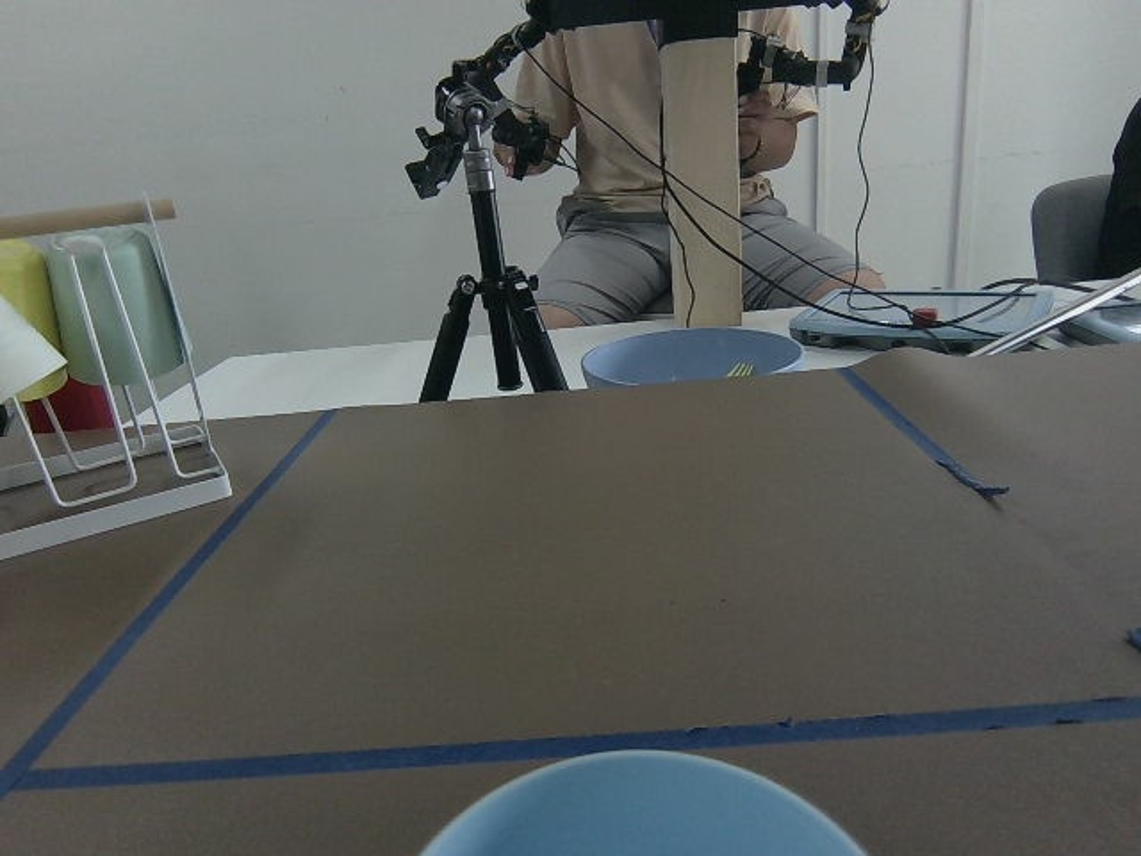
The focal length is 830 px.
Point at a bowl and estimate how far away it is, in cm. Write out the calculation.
Pixel: (687, 352)
Edges: (581, 364), (800, 344)
Size in pixels = sqrt((800 - 581)^2 + (364 - 344)^2) = 220 px
True size: about 19.6 cm
Distance from the camera = focal length * true size / size in pixels = 830 * 19.6 / 220 = 73.9 cm
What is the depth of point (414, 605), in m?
0.369
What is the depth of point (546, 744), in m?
0.278
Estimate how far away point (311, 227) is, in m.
2.398
